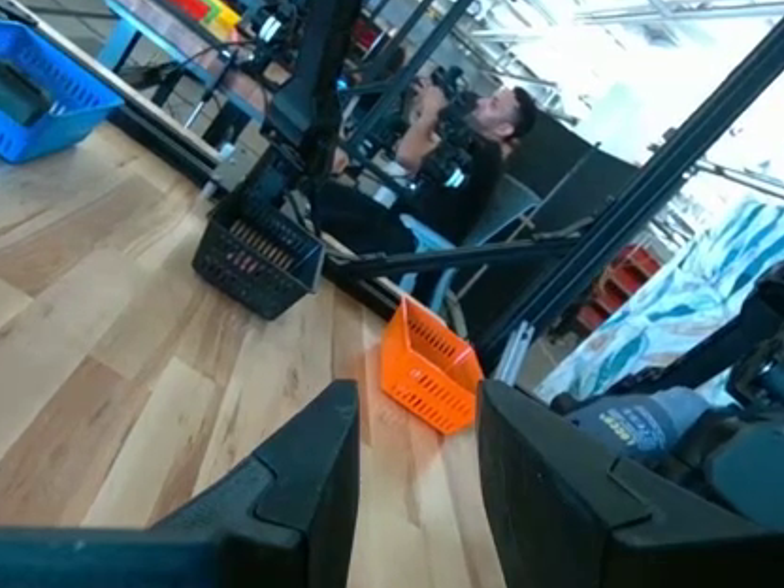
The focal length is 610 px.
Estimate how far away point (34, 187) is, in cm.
46.9
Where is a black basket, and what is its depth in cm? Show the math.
Position in the image: (259, 259)
Edges: (207, 223), (313, 292)
Apparent size = sqrt((313 - 207)^2 + (292 - 223)^2) = 126 px
Real size: about 10.7 cm
Depth = focal length * real size / apparent size = 610 * 10.7 / 126 = 51.8 cm
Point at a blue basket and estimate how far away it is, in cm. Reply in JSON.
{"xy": [57, 132], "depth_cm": 49.5}
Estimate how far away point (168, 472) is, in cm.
33.3
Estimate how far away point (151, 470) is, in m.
0.327
